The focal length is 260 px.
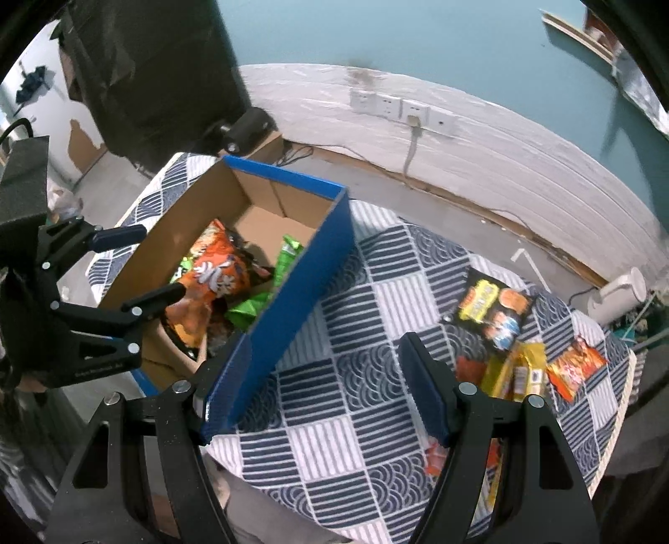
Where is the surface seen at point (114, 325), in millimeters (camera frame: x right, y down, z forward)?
(-130, 34, 119)

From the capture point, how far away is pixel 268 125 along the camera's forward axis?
0.962 metres

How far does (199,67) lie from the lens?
0.639 meters

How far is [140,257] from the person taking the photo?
0.983 feet

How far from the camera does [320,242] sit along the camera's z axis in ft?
0.859

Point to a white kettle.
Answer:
[619,293]

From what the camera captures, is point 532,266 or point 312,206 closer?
point 312,206

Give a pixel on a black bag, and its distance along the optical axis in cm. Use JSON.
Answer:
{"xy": [491, 310], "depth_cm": 25.1}

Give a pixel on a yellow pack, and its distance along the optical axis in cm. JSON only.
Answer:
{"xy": [523, 368], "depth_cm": 22.1}

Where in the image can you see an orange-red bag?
(575, 368)

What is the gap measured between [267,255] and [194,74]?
32.72 inches

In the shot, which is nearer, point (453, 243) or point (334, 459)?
point (334, 459)

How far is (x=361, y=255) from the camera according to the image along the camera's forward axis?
1.141ft

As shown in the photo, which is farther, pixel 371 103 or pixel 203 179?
pixel 371 103

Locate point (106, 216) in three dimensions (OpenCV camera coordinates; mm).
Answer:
(-1371, -344, 1169)

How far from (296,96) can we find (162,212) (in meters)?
0.662

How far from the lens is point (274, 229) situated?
40.4 cm

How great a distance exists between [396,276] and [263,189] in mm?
235

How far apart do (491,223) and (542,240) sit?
219 mm

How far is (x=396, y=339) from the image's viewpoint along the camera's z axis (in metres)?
0.301

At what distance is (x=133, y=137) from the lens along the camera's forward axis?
63.8 cm
